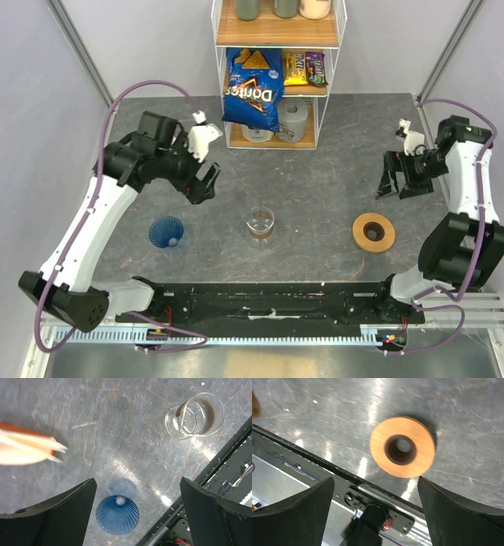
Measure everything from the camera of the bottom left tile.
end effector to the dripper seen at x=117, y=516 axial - 4.1cm
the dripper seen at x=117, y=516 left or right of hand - left
